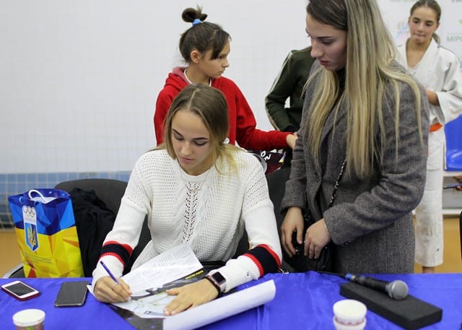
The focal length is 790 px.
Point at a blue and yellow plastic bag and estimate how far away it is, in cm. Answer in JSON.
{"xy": [46, 233], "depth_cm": 303.8}
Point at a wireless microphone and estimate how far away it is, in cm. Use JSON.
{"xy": [382, 286], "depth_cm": 234.0}
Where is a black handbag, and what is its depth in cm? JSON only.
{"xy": [325, 252], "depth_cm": 265.1}
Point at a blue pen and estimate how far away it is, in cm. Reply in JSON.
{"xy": [113, 278], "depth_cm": 242.3}
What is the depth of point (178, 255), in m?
2.62
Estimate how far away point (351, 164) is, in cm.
254.2
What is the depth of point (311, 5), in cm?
246.7
